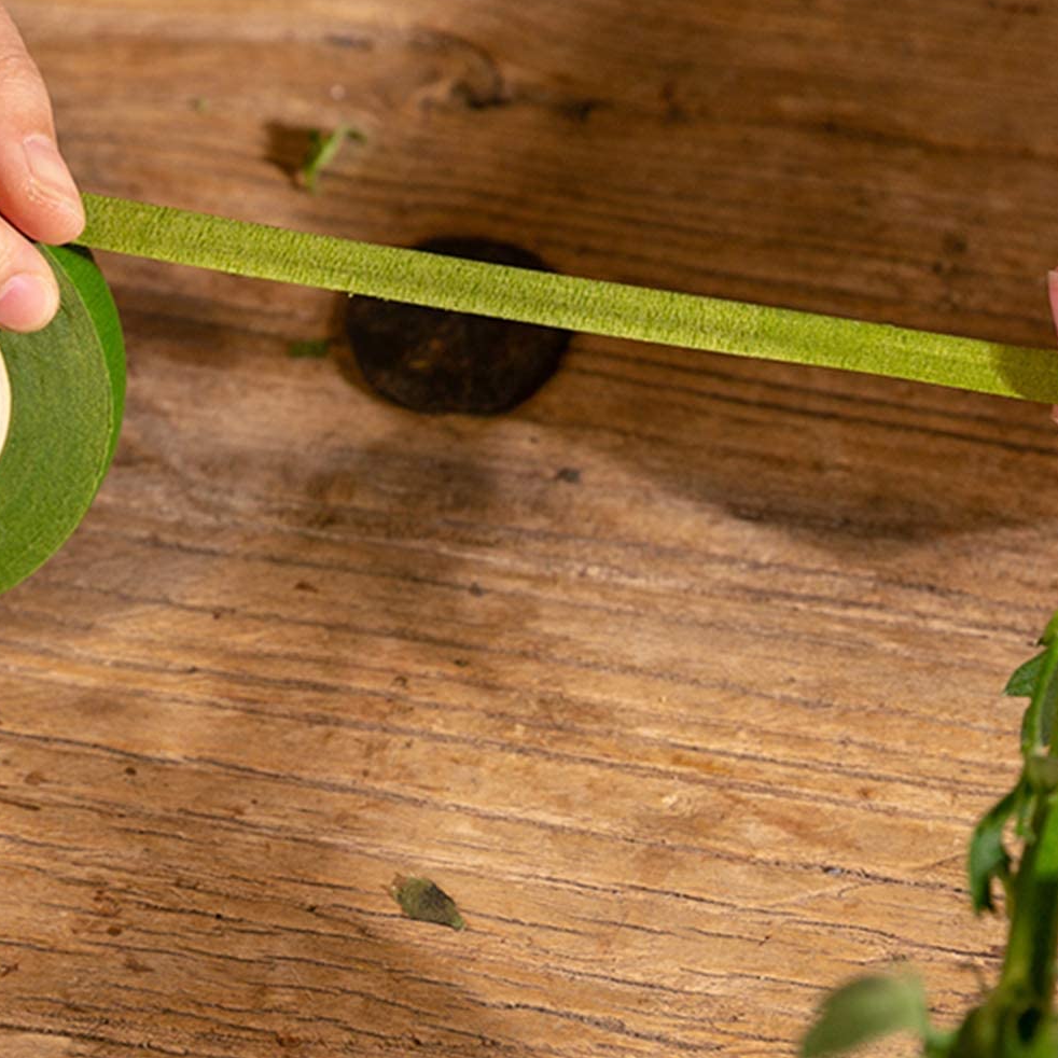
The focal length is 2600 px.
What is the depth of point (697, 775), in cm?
54.1
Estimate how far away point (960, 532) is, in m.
0.580
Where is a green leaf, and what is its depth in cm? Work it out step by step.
Position in the image: (990, 852)
Endpoints: (976, 914), (1015, 788)
Size in pixels = √((1015 - 976)² + (914 - 788)²) = 132 px
Physical size ≈ 2.2 cm
Depth = focal length · physical size / size in pixels = 2600 · 2.2 / 132 = 43.3 cm
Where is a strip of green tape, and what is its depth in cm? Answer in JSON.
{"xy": [575, 300], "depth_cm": 52.2}
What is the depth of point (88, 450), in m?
0.543
